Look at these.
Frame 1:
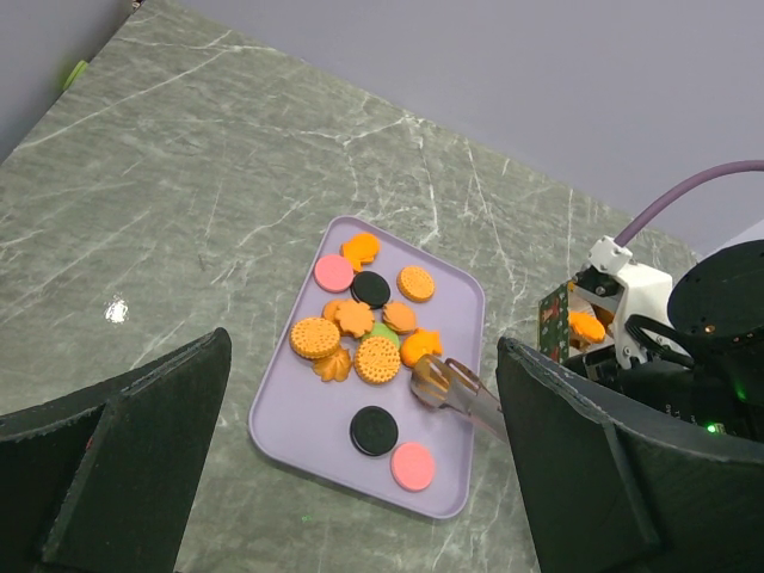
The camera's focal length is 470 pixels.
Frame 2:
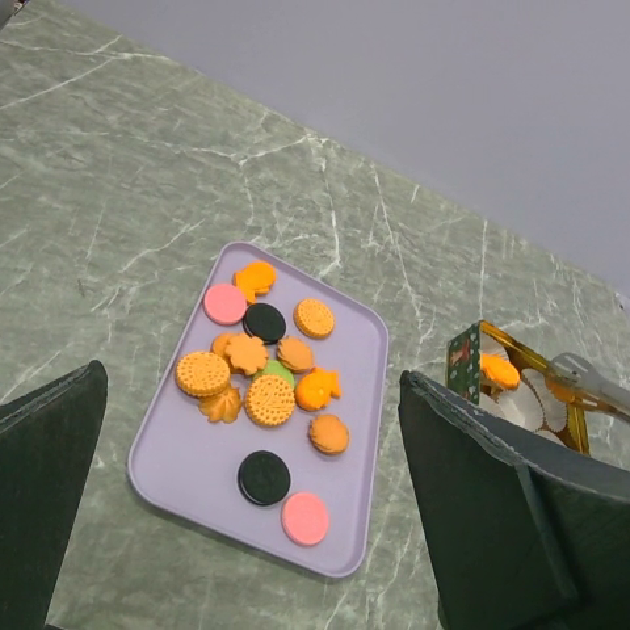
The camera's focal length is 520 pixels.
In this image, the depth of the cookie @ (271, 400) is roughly 475 mm.
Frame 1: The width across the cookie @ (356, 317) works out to 39 mm.
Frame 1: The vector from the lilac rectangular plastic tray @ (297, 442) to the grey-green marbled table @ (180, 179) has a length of 311 mm.
